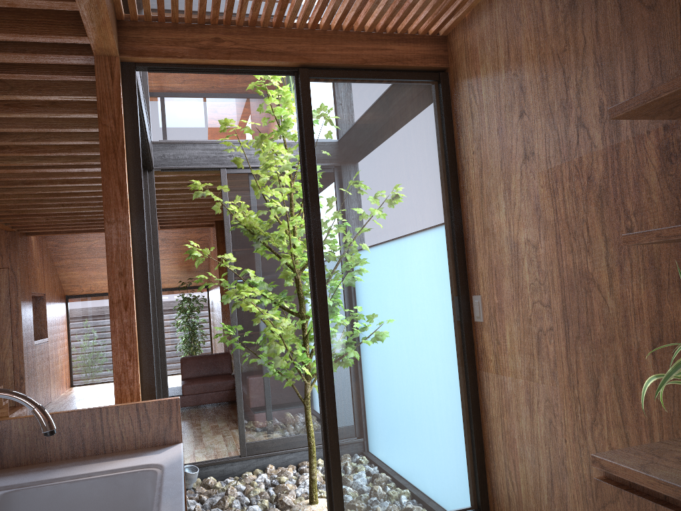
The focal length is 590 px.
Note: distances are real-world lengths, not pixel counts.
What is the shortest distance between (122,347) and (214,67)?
1.31 metres

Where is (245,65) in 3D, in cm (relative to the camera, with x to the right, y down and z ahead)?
(-49, -90, 274)

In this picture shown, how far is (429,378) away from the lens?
2.85 meters

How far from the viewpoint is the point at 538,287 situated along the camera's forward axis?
2360mm

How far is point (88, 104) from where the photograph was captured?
3226 mm

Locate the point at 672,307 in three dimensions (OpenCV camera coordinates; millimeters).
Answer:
(942, 143, 1726)

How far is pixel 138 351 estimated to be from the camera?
8.23 ft

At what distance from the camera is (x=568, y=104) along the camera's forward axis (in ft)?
6.93

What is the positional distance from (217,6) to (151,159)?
1.98 m

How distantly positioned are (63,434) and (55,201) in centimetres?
457

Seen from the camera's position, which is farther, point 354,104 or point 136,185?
point 354,104

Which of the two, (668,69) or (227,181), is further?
(227,181)

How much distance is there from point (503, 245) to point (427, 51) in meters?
1.07

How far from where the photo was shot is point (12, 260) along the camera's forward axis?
7.21m

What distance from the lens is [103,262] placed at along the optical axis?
9571 mm

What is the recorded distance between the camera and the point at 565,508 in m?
2.28

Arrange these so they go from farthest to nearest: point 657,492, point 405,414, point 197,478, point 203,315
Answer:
point 203,315 > point 197,478 > point 405,414 > point 657,492

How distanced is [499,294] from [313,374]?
1.54 metres

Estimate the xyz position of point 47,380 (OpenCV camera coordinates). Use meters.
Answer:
(-4.27, 1.72, 8.32)

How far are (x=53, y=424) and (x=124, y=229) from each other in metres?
1.37

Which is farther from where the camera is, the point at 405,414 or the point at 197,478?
the point at 197,478

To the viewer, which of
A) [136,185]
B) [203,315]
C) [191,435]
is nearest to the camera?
[136,185]

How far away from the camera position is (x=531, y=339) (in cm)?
243
